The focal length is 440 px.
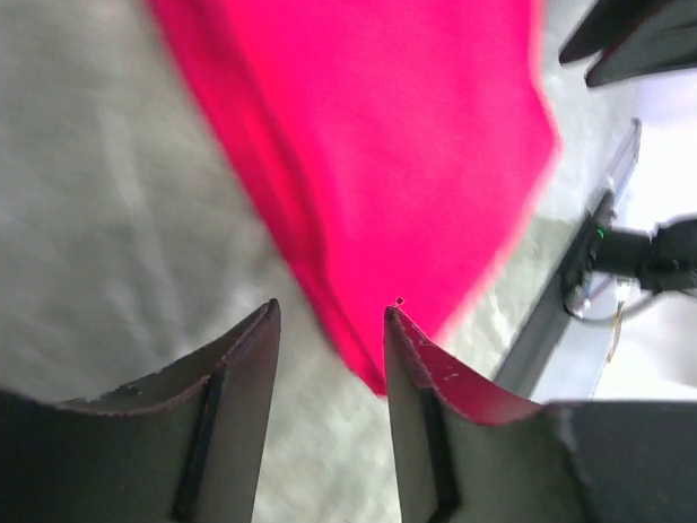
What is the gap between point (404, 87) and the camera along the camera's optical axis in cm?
20.0

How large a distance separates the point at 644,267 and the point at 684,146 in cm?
32.2

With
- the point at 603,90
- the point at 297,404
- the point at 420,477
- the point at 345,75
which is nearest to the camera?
the point at 420,477

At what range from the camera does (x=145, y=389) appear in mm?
77

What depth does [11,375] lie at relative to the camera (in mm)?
116

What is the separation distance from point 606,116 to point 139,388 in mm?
629

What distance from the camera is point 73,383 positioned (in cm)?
12.9

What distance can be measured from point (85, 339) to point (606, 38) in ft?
1.117

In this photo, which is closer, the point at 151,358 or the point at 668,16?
the point at 151,358

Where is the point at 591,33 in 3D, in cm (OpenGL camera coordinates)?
(16.0, 15.0, -28.8)

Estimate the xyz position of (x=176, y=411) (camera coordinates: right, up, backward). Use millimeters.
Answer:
(-25, -22, -64)

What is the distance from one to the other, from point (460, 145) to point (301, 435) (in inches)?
6.69

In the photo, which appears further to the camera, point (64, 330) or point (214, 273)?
point (214, 273)

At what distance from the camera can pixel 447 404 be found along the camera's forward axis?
7.0 centimetres

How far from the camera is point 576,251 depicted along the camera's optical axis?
0.540 metres

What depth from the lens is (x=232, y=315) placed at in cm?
16.9

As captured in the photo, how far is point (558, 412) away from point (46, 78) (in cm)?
13.2

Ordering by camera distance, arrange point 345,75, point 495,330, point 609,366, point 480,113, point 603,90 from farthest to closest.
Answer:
point 609,366 > point 603,90 > point 495,330 > point 480,113 > point 345,75

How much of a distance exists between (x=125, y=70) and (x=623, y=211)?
85.4 cm

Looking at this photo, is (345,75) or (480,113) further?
(480,113)

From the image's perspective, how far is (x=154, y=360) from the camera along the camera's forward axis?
0.147m

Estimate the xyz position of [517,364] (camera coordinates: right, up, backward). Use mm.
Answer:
(176, -107, -458)

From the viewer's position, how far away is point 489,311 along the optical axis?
1.223 ft
